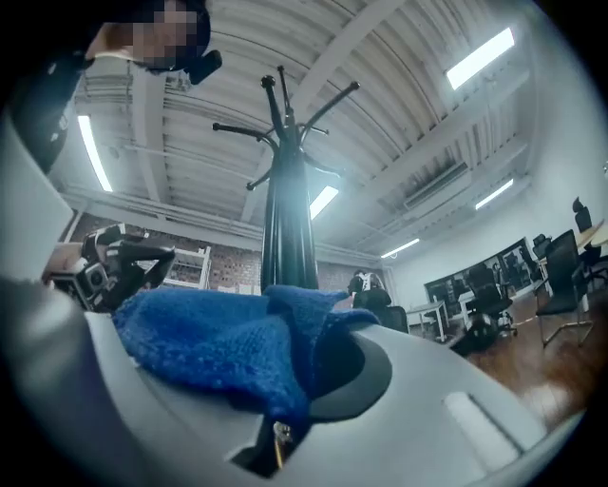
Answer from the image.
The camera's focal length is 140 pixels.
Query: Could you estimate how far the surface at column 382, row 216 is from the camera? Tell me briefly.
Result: Its depth is about 3.16 metres.
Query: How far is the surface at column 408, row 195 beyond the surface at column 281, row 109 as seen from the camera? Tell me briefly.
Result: Looks like 1.27 metres.
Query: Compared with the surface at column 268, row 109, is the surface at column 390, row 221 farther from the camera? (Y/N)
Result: Y.
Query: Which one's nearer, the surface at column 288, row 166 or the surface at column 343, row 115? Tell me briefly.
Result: That's the surface at column 288, row 166.
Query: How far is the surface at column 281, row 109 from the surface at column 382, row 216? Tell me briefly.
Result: 2.95 metres or so.
